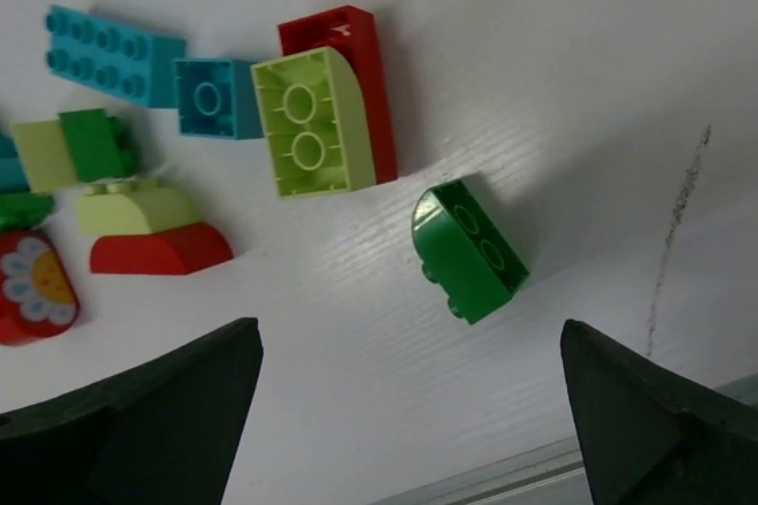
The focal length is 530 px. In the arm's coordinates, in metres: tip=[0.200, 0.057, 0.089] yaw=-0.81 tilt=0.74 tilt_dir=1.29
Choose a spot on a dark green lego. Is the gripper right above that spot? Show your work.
Dark green lego: pixel (10, 210)
Spot straight below the gripper: (462, 294)
Gap right in the picture: about -0.258 m
Gap up in the picture: about 0.013 m
Picture right, in the arm's axes = (cos(yaw), sin(yaw)) = (cos(-0.81), sin(-0.81)) = (0.689, -0.724)
Picture up, in the arm's axes = (-sin(yaw), cos(yaw)) = (0.724, 0.689)
Move = gap right * picture right + gap up * picture up = -0.258 * (0.689, -0.724) + 0.013 * (0.724, 0.689) = (-0.168, 0.196) m
New position = tip + move = (0.200, 0.057) + (-0.168, 0.196) = (0.032, 0.253) m
Length of the move = sqrt((-0.168)^2 + 0.196^2) = 0.258 m
Lined up (within 0.02 m)? 0.258 >= 0.02, so no
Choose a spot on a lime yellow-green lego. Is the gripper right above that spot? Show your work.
Lime yellow-green lego: pixel (308, 92)
Spot straight below the gripper: (462, 294)
Gap right in the picture: about -0.055 m
Gap up in the picture: about 0.068 m
Picture right, in the arm's axes = (cos(yaw), sin(yaw)) = (cos(-0.81), sin(-0.81)) = (0.689, -0.724)
Picture up, in the arm's axes = (-sin(yaw), cos(yaw)) = (0.724, 0.689)
Move = gap right * picture right + gap up * picture up = -0.055 * (0.689, -0.724) + 0.068 * (0.724, 0.689) = (0.011, 0.087) m
New position = tip + move = (0.200, 0.057) + (0.011, 0.087) = (0.211, 0.144) m
Length of the move = sqrt(0.011^2 + 0.087^2) = 0.088 m
Lined up (within 0.02 m)? 0.088 >= 0.02, so no
